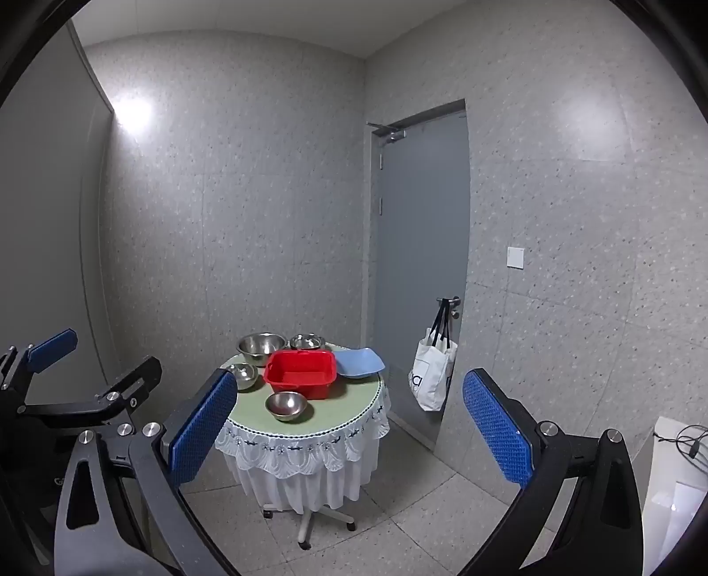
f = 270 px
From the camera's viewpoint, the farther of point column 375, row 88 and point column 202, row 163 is point column 375, row 88.
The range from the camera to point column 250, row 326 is 1.59 m.
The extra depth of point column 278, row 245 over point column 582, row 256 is 0.89 m.
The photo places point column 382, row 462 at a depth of 1.39 m.
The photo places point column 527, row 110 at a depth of 0.75 m.
